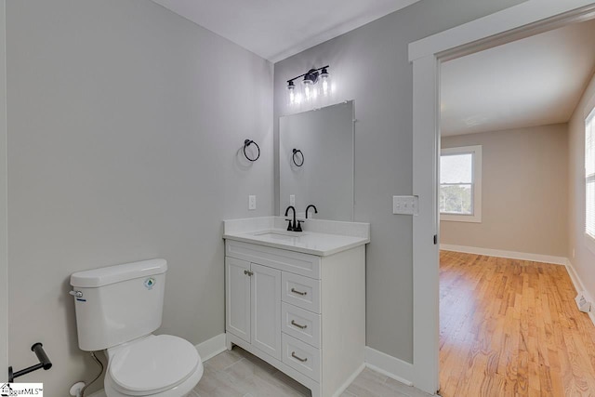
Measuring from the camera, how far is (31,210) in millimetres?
1374

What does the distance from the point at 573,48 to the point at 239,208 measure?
9.95ft

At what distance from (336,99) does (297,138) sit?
1.53ft

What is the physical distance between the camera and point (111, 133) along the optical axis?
5.37ft

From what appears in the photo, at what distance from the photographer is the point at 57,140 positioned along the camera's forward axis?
57.1 inches

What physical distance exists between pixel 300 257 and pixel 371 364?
97 cm

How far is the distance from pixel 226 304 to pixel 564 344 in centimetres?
268

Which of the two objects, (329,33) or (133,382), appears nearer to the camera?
(133,382)

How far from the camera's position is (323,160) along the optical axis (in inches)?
90.4

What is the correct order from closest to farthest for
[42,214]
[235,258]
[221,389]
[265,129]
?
[42,214], [221,389], [235,258], [265,129]

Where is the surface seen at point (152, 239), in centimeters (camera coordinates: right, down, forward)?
(-92, 26, 181)

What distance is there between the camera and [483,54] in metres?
2.47

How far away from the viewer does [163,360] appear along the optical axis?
52.1 inches

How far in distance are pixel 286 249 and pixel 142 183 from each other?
0.97 m

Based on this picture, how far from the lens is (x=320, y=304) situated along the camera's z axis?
5.22 ft

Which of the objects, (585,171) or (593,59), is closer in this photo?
(593,59)

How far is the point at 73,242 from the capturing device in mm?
1501

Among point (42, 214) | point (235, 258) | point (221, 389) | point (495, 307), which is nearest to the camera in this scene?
point (42, 214)

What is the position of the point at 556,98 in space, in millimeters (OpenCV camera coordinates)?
(3165, -1227, 3508)

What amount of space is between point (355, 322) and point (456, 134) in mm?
5000

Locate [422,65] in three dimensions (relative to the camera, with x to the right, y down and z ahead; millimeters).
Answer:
(751, -799, 1724)

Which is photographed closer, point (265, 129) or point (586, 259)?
point (265, 129)

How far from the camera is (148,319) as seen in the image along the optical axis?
1.60 metres
